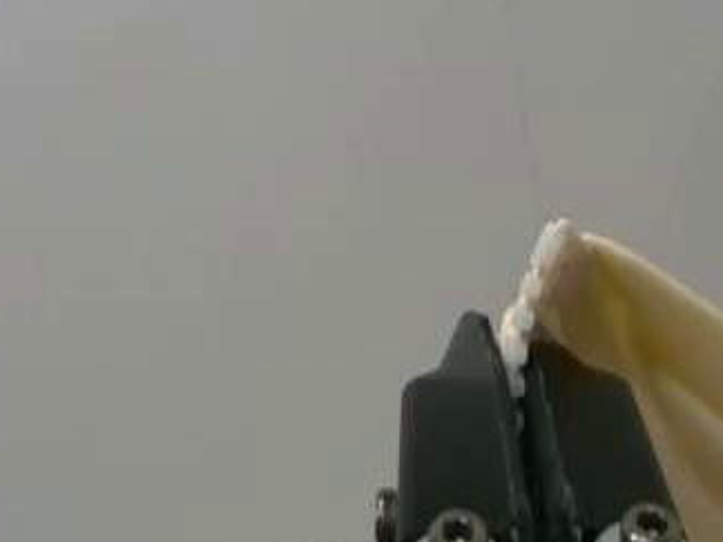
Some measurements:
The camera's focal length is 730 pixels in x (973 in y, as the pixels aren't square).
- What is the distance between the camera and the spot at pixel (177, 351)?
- 730 millimeters or so.
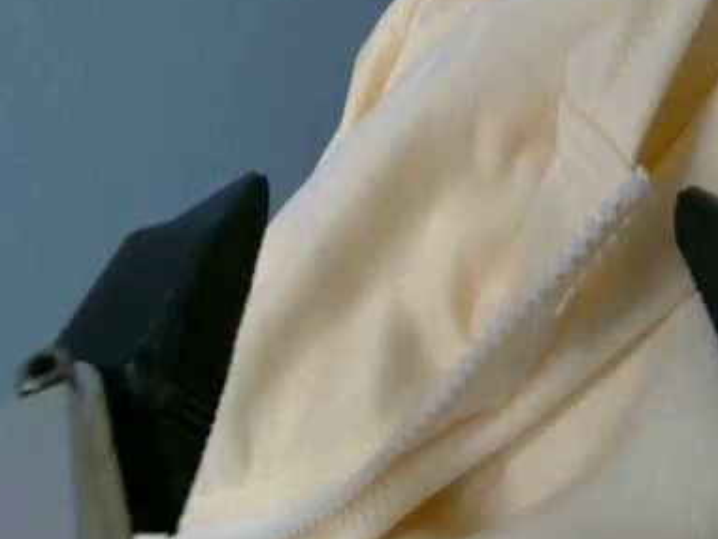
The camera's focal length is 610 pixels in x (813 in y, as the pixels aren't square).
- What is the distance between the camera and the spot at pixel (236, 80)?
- 480 millimeters or so.
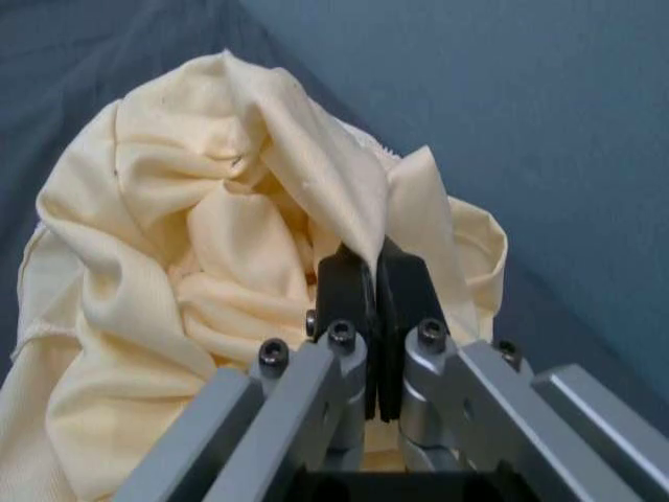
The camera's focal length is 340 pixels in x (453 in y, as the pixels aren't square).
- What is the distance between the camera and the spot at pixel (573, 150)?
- 319 millimeters or so.
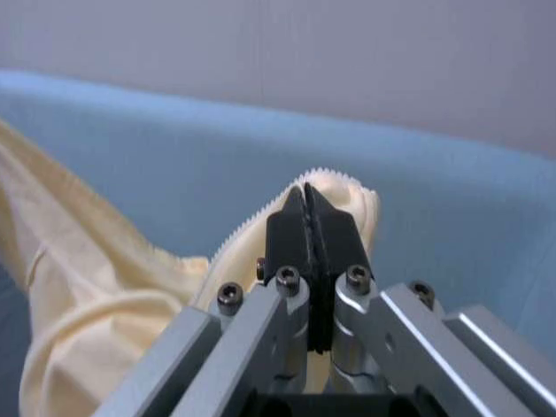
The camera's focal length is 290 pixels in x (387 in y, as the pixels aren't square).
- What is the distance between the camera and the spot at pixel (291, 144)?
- 605 millimeters or so.
